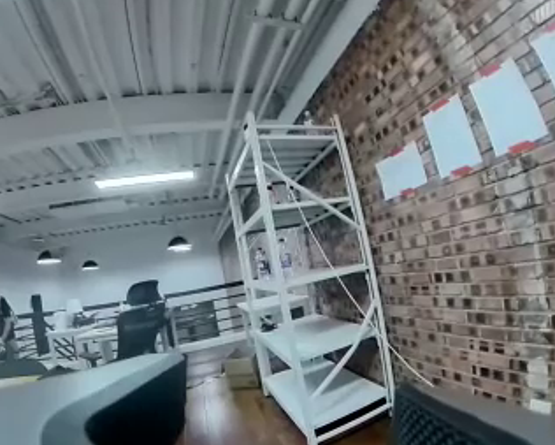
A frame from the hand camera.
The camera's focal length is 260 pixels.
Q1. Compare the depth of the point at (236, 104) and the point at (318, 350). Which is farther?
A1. The point at (236, 104) is more distant.

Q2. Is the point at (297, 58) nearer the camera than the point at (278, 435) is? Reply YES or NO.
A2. NO

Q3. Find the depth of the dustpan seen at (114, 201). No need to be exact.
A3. No dustpan in view, so I can't say.

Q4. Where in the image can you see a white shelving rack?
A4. (306, 301)

